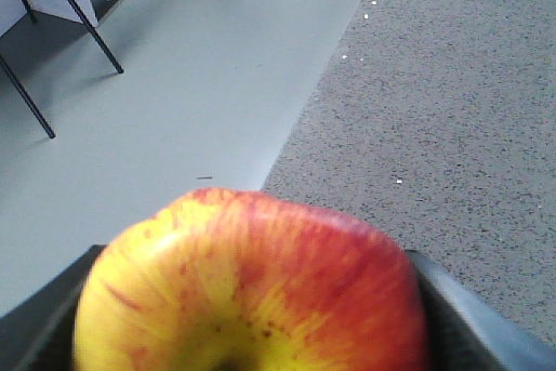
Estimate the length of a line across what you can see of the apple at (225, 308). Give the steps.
True span ~ 5.9 cm
Opposite edges: (78, 308), (421, 308)
Span in the image = 421 - 78 = 343 px
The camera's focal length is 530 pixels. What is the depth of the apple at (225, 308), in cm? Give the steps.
Distance = focal length * true span / span in the image = 530 * 5.9 / 343 = 9.1 cm
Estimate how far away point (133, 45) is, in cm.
207.4
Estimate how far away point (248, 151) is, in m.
1.714
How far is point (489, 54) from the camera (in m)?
0.675
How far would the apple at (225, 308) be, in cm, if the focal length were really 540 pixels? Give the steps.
Distance = focal length * true span / span in the image = 540 * 5.9 / 343 = 9.3 cm
